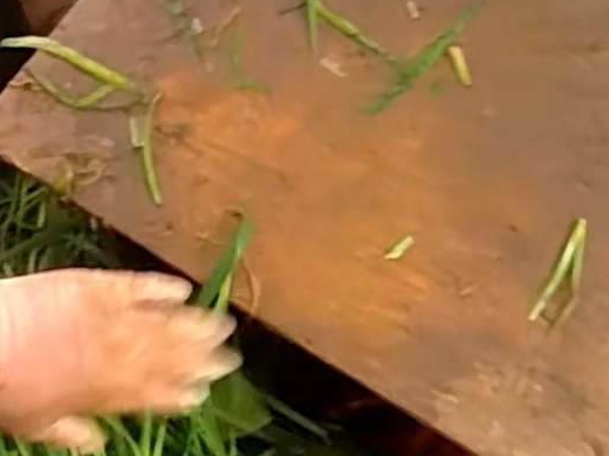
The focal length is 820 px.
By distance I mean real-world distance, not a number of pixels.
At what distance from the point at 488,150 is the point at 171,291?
0.22m

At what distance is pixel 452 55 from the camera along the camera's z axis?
54.1 centimetres

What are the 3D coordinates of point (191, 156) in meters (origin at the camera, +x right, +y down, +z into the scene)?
(-0.073, -0.046, 0.515)

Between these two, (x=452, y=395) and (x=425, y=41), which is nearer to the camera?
(x=452, y=395)

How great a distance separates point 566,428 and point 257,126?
256 mm

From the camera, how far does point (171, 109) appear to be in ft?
1.72

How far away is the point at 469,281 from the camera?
50.1 centimetres

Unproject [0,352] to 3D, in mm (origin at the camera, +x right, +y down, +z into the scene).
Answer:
(-146, 59, 389)

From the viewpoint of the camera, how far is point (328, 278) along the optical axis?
496 mm

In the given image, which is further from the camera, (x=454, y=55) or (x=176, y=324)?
(x=454, y=55)

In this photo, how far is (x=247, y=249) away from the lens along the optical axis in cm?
49.8

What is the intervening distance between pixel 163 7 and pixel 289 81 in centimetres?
10.3

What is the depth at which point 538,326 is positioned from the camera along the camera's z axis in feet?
1.62

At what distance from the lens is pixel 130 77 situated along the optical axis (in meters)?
0.53

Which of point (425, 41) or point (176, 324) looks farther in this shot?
point (425, 41)

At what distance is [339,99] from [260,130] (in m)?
0.06

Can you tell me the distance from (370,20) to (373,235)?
0.15m

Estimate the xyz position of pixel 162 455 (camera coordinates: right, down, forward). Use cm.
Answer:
(-9.1, 14.4, 52.6)

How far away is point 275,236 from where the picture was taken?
1.644 ft

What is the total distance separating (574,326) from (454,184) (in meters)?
0.11

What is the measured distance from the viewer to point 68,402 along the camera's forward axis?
16.27 inches
